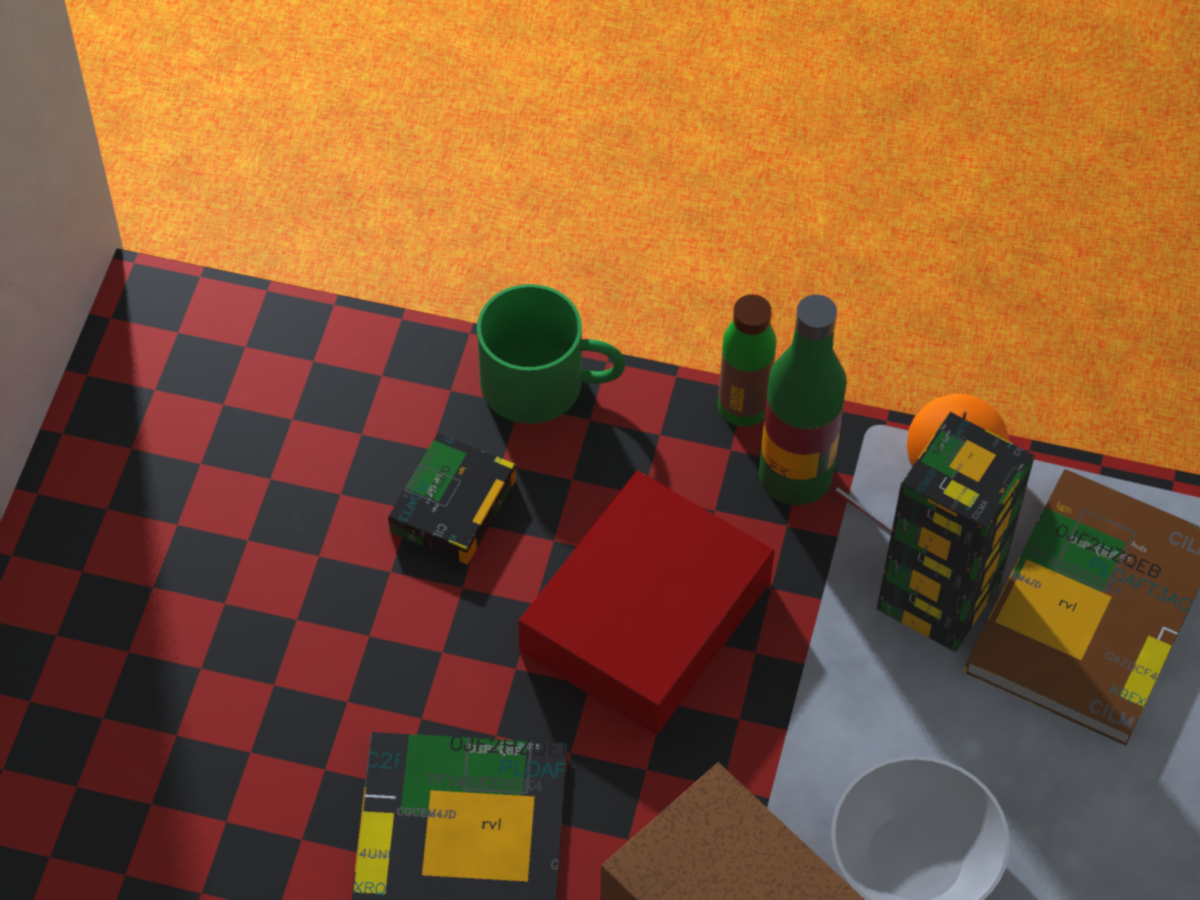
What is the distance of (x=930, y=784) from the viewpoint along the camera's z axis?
2.050 m

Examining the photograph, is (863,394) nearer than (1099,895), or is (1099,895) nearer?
(1099,895)

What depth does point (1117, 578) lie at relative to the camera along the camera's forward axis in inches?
84.58

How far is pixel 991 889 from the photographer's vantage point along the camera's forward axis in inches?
78.11

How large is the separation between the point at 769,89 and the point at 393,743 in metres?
1.453

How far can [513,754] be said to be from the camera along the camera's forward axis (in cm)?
207.3

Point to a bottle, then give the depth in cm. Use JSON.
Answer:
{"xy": [804, 409], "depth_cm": 208.6}

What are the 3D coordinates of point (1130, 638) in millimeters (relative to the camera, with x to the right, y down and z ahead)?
(413, 147, 2120)

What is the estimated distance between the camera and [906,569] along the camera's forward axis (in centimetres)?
207.9

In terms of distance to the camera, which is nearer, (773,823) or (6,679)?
(773,823)

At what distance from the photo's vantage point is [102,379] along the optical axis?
2265mm

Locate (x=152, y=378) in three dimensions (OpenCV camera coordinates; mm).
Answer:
(-372, -59, 2265)

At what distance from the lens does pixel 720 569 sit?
2114 mm

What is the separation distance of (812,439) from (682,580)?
0.150 meters

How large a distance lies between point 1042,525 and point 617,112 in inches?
49.72

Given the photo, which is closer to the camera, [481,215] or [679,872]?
[679,872]

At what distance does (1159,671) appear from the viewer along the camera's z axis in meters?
2.105

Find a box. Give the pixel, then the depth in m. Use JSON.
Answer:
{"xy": [452, 498], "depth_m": 2.176}

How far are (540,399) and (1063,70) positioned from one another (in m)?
1.349
